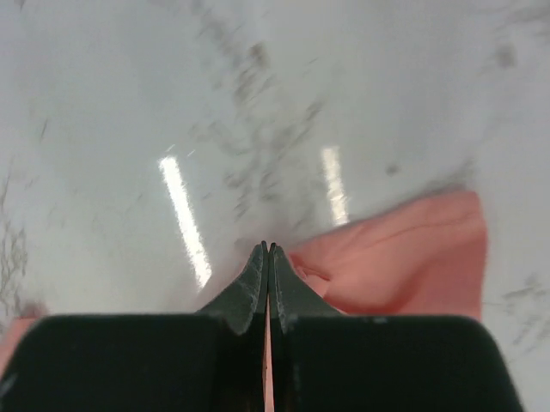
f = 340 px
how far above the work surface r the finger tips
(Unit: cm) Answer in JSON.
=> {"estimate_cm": 5.1}
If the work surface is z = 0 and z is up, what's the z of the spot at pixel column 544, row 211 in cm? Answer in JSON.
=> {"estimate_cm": 0.0}
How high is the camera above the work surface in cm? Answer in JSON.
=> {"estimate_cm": 18.9}
